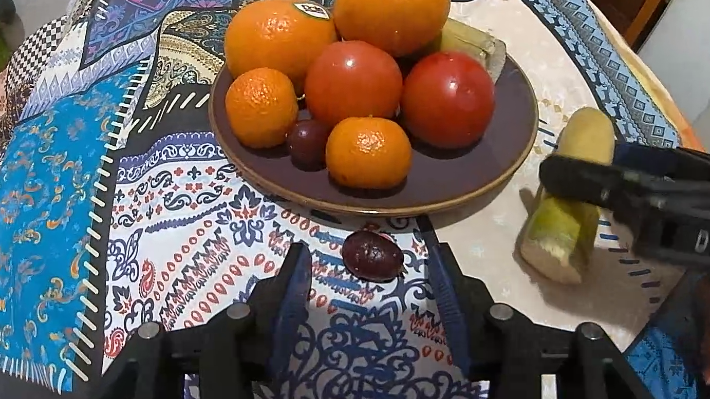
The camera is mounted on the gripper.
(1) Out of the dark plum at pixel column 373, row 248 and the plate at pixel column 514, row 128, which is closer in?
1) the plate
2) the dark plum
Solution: 2
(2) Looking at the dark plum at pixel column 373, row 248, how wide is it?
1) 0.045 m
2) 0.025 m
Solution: 2
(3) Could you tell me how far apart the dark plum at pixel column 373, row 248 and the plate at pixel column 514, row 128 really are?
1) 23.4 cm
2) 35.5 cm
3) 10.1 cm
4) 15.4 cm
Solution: 3
